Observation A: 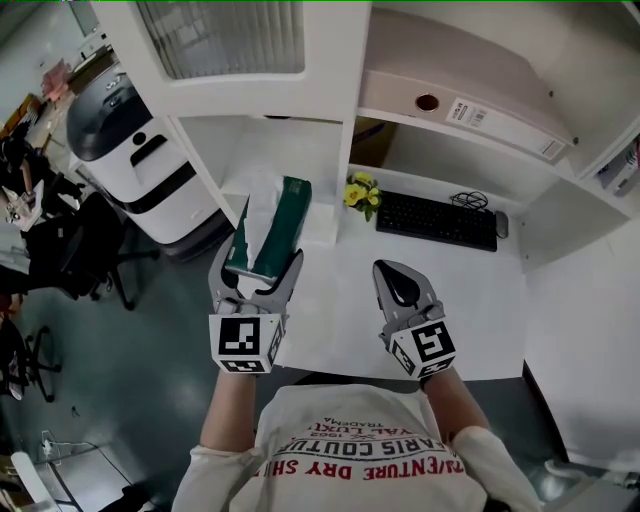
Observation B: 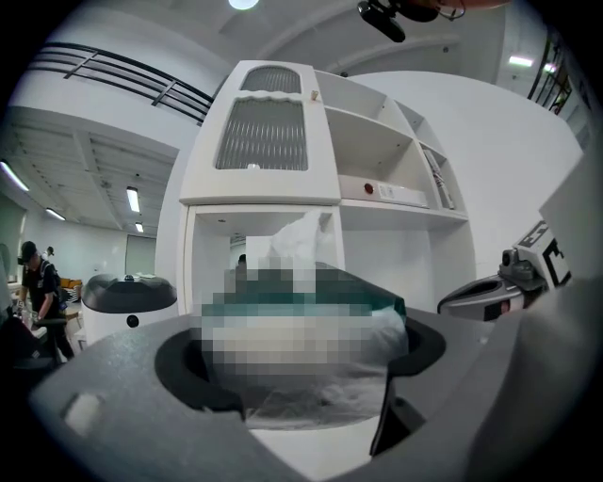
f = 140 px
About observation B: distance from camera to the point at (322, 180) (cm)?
25.7
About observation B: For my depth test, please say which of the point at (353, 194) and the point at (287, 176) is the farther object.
point at (353, 194)
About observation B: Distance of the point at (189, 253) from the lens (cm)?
20.2
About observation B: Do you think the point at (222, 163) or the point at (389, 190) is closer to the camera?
point at (222, 163)
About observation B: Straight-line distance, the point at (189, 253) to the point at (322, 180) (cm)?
27.2
